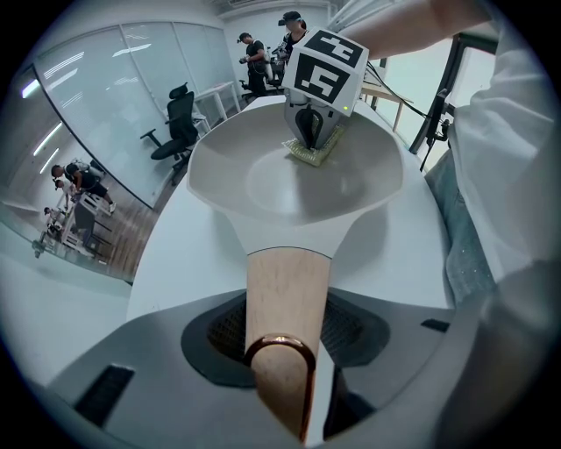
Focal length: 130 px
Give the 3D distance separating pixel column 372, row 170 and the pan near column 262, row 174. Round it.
approx. 20 centimeters

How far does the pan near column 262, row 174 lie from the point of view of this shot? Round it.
approx. 24 centimeters

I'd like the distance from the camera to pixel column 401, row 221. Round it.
approx. 18 centimeters

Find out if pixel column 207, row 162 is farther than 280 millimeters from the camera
no

